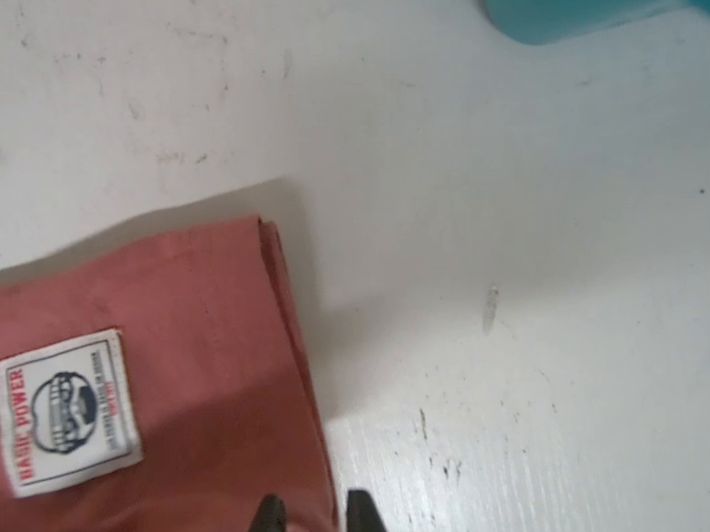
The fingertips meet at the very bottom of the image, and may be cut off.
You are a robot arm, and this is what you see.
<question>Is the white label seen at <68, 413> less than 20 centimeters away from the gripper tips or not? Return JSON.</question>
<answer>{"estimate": true}</answer>
